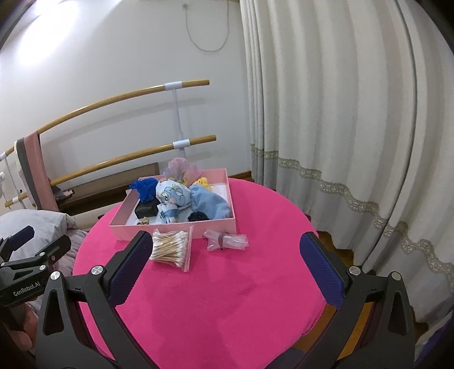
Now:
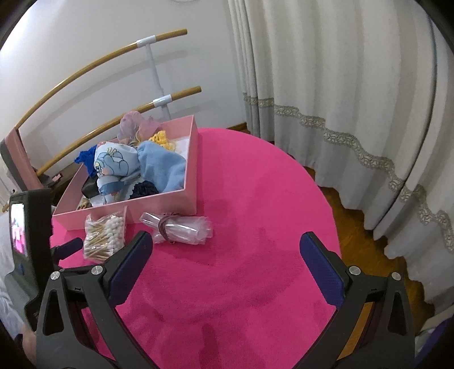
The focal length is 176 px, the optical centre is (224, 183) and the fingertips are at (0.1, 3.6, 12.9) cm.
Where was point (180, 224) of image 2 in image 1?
[233, 237]
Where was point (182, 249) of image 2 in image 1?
[230, 254]
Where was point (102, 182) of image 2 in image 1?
[168, 207]
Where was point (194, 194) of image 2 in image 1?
[235, 222]
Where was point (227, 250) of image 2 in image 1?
[257, 257]
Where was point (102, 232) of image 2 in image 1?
[172, 240]
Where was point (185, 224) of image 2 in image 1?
[235, 237]
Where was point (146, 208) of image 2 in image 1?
[207, 228]
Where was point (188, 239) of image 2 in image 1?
[239, 246]
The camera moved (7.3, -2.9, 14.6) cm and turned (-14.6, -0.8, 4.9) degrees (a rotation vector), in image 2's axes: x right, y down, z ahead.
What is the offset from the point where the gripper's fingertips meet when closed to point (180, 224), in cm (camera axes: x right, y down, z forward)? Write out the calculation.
In image 1: (233, 237)
Lens distortion: small
With the camera's turn undone = (233, 237) rotated by (14.6, 0.8, -4.9) degrees = (238, 190)
Parallax in x = 238 - 180 = 58 px
Pixels from centre = 238 - 224 = 14 px
Depth = (focal length × move right - pixels from centre × move ahead) / parallax = (176 × 7.3 - 14 × 14.6) / 58 = (1284.8 - 204.4) / 58 = 1080.4 / 58 = 18.6 cm
Right of the camera ≈ -4.8 cm
Down from the camera ≈ 4.5 cm
From the fingertips = (right, down, depth) - fingertips = (-4.8, 4.5, 18.6) - (0.1, 3.6, 12.9) = (-4.9, 0.9, 5.7) cm
Would closing now pinch that exact spot? no
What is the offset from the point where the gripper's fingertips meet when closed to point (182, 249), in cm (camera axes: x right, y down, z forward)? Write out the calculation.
In image 1: (230, 254)
Lens distortion: small
With the camera's turn undone = (230, 254) rotated by (14.6, 0.8, -4.9) degrees = (236, 205)
Parallax in x = 236 - 182 = 54 px
Pixels from centre = 236 - 224 = 12 px
Depth = (focal length × move right - pixels from centre × move ahead) / parallax = (176 × 7.3 - 12 × 14.6) / 54 = (1284.8 - 175.2) / 54 = 1109.6 / 54 = 20.5 cm
Right of the camera ≈ -5.3 cm
Down from the camera ≈ 8.2 cm
From the fingertips = (right, down, depth) - fingertips = (-5.3, 8.2, 20.5) - (0.1, 3.6, 12.9) = (-5.4, 4.6, 7.6) cm
Would closing now pinch that exact spot? no
